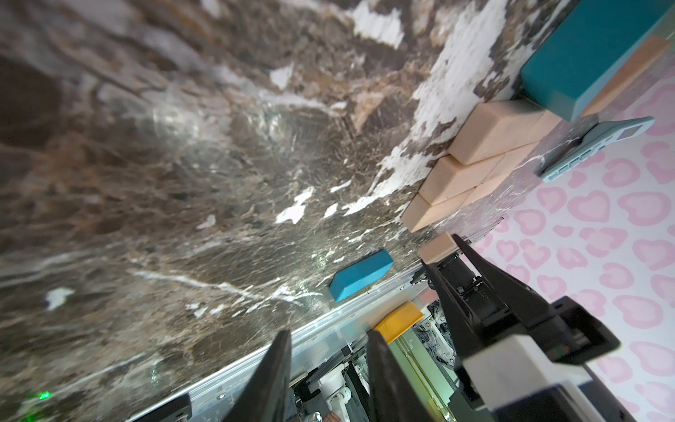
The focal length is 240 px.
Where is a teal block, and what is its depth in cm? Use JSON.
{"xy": [366, 271], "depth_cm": 21.0}
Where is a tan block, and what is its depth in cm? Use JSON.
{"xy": [451, 178], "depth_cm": 14.8}
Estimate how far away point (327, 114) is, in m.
0.077
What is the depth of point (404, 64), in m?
0.080
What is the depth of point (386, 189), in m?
0.141
